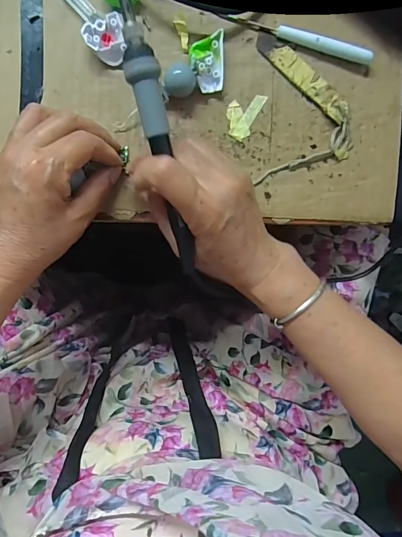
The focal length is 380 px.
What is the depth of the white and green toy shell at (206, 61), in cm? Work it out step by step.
Edge pixels: (214, 32), (214, 93)
Actual size across the view ≈ 4.9 cm
Size in the image = 93 - 32 = 61 px
Distance from the camera = focal length * actual size / size in the image = 380 * 4.9 / 61 = 30.5 cm
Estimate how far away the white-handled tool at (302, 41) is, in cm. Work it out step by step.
Edge pixels: (228, 15), (372, 59)
Actual size across the view ≈ 12.2 cm
Size in the image = sqrt((372 - 228)^2 + (59 - 15)^2) = 151 px
Distance from the camera = focal length * actual size / size in the image = 380 * 12.2 / 151 = 30.7 cm
